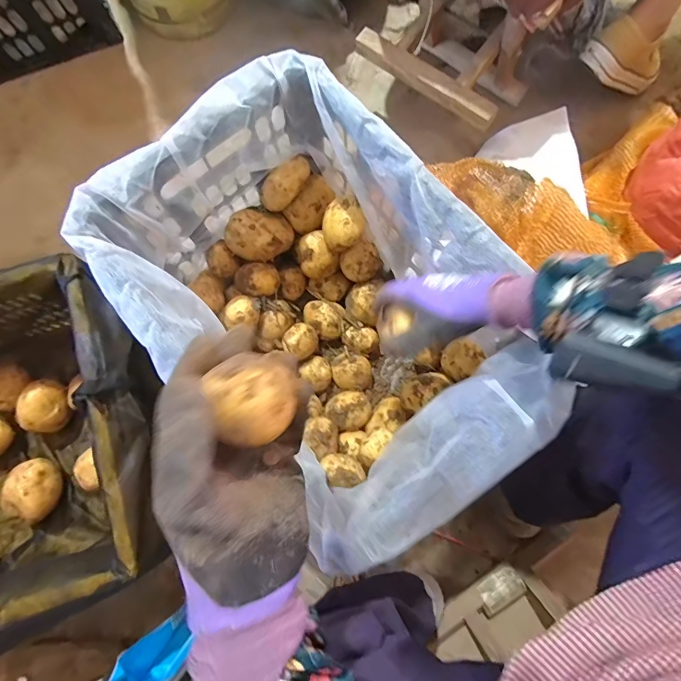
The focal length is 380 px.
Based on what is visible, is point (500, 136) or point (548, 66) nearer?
point (500, 136)

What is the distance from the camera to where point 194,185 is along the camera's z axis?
481mm

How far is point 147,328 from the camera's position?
39.8 cm

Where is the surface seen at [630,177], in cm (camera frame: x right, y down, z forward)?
(51.0, -28.6, 67.2)

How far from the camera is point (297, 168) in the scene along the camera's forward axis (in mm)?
554

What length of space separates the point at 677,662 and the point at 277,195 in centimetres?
62.4

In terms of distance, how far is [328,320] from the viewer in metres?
0.637

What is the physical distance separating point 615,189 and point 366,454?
2.141ft

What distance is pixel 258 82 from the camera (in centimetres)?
45.3

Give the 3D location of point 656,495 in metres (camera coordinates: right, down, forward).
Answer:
(0.263, 0.129, 0.318)

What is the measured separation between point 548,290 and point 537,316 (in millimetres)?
21

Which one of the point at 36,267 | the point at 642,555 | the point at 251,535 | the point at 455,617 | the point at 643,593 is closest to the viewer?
the point at 251,535

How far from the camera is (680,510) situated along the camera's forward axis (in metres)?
0.302

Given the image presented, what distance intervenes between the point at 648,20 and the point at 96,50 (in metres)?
1.080

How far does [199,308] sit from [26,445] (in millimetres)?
430

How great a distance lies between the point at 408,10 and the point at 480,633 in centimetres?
118.7

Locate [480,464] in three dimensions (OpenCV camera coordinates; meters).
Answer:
(0.129, 0.114, 0.352)

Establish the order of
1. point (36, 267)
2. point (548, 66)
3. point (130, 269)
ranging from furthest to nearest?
point (548, 66)
point (36, 267)
point (130, 269)

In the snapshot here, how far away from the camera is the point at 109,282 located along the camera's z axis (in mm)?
407

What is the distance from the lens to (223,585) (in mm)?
187

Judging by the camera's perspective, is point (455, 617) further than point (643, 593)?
Yes

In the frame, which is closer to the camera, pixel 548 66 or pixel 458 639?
pixel 458 639

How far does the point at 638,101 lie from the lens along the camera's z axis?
817 mm
